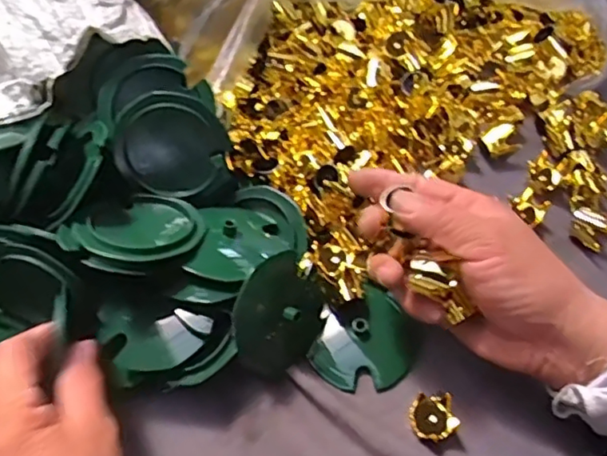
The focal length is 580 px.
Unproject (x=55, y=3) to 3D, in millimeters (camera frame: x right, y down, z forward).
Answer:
(-167, -151, 394)

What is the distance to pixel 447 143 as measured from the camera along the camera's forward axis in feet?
1.531

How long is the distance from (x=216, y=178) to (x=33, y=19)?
16.4 centimetres

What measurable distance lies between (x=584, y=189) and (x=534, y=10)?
18.8cm

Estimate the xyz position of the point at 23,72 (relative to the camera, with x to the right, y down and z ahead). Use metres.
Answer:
(-0.188, -0.104, 0.394)

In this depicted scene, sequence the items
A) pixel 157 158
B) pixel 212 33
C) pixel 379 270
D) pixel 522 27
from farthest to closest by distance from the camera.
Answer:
pixel 522 27, pixel 212 33, pixel 157 158, pixel 379 270

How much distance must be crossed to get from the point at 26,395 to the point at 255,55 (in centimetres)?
30.6

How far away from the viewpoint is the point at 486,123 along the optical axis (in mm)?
480

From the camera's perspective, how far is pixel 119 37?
0.382m

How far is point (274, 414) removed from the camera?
1.200 feet

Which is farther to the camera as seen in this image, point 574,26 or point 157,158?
point 574,26

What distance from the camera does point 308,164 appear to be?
1.431ft

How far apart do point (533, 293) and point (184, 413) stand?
0.744ft

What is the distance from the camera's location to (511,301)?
298 millimetres

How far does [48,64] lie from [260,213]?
0.570 ft

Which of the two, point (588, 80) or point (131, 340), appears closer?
point (131, 340)

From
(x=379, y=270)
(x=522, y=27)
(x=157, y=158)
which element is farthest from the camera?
(x=522, y=27)

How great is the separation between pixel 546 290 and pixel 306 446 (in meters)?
0.170

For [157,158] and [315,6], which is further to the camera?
[315,6]

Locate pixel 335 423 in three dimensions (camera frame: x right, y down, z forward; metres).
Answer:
(0.020, 0.122, 0.365)

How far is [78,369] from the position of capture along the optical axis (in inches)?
12.30

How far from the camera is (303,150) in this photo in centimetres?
43.9

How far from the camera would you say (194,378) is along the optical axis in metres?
0.347
